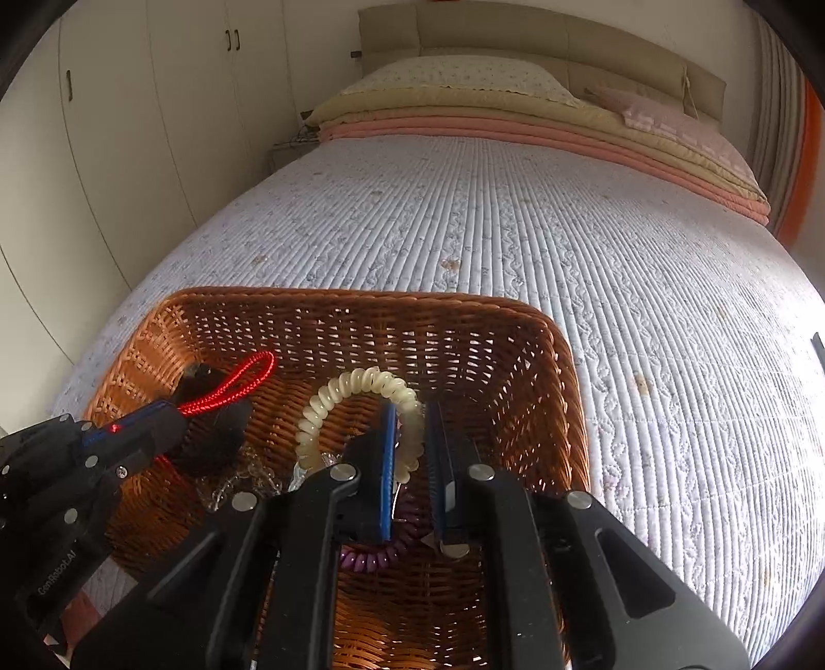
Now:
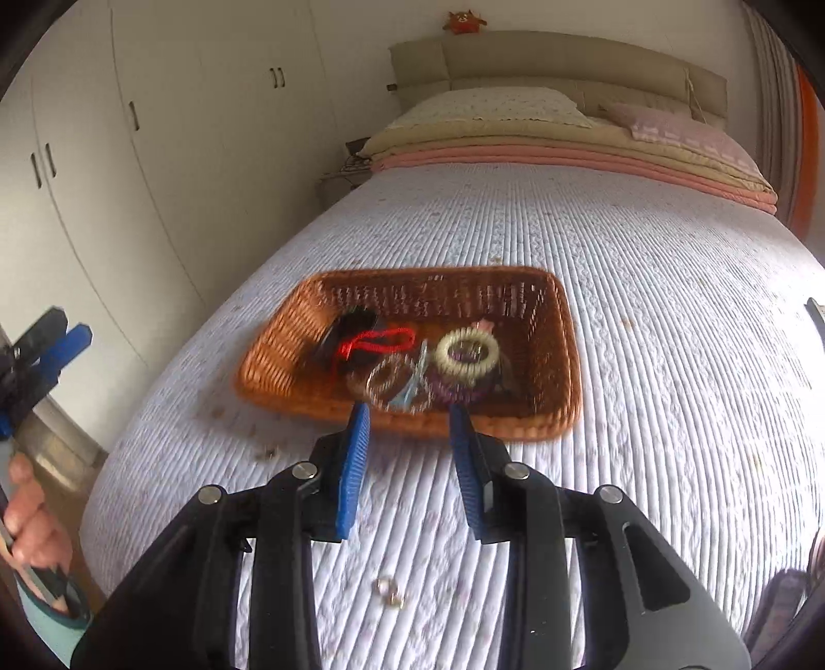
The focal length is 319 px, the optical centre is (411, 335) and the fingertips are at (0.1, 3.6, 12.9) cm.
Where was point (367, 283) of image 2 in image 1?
[237, 314]
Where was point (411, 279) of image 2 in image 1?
[299, 310]
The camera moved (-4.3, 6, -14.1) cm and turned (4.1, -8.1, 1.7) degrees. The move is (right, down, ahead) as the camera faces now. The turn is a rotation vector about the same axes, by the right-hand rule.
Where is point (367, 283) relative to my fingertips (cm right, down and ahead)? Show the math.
In image 1: (237, 314)
Lens distortion: too large to triangulate
Depth by eye ≈ 35.4 cm
Right of the camera = (x − centre x) × depth / focal length = (367 − 411) × 35.4 / 319 = -4.9 cm
Down from the camera = (y − centre y) × depth / focal length = (283 − 335) × 35.4 / 319 = -5.8 cm
Offset = (right, down, depth) − fingertips = (-4.9, -5.8, 35.4) − (0.1, 3.6, 12.9) = (-5.0, -9.4, 22.5) cm
Would closing now pinch that exact spot? no
